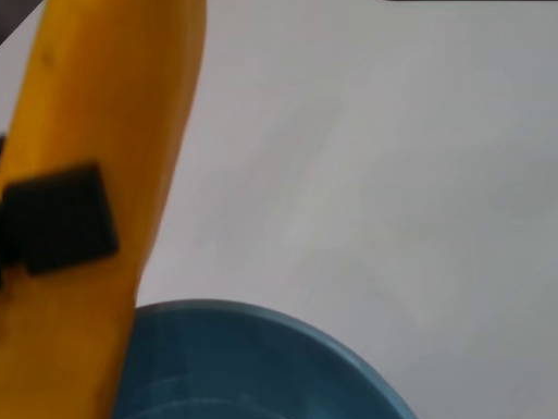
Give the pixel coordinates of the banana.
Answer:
(111, 103)

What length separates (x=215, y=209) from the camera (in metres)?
0.425

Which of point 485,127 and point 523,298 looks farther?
point 485,127

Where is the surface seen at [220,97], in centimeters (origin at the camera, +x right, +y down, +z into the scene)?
(-4.4, -8.4, 49.5)

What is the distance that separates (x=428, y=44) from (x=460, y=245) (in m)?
0.171

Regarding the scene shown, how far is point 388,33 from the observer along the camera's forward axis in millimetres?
478

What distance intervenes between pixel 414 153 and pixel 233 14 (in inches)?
9.35

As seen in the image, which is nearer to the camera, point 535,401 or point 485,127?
point 535,401

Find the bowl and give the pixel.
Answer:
(281,396)

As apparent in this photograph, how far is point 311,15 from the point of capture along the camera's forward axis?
20.54 inches

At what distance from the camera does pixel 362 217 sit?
15.10 inches

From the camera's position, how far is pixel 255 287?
0.377m

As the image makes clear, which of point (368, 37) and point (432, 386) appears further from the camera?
point (368, 37)

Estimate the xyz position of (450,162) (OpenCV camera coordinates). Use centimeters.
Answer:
(10.1, -2.7, 38.8)

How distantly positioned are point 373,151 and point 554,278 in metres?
0.136

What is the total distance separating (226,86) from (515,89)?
208mm

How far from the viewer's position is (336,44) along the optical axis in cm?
49.0

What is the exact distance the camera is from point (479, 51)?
43.7 centimetres

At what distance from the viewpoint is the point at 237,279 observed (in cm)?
38.5
